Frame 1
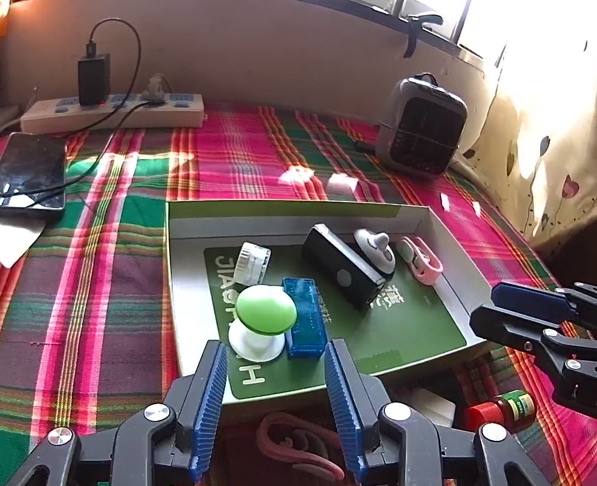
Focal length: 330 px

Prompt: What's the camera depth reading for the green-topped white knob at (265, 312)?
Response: 17.0 cm.

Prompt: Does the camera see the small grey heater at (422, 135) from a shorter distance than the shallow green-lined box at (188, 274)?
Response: No.

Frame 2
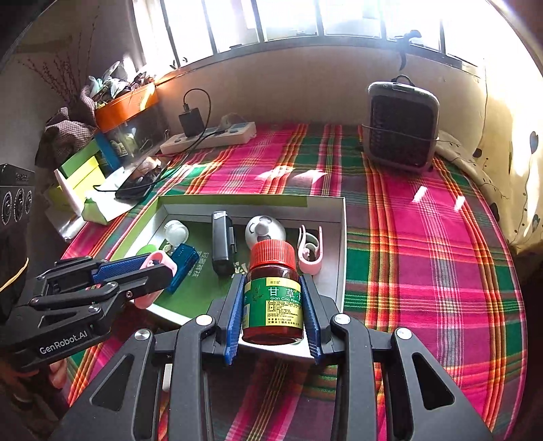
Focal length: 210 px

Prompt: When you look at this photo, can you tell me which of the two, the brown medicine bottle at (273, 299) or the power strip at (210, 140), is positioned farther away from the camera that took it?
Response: The power strip.

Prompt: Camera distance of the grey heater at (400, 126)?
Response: 22.3 cm.

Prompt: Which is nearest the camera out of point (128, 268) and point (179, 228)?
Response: Point (128, 268).

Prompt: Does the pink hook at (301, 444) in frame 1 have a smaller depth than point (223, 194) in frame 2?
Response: Yes.

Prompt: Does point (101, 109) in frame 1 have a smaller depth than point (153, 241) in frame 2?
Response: No.

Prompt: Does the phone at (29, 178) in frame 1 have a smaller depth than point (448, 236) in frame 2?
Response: No.

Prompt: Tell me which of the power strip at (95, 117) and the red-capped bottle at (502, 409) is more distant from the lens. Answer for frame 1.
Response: The power strip.

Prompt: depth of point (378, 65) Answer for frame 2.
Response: 29.3 cm.

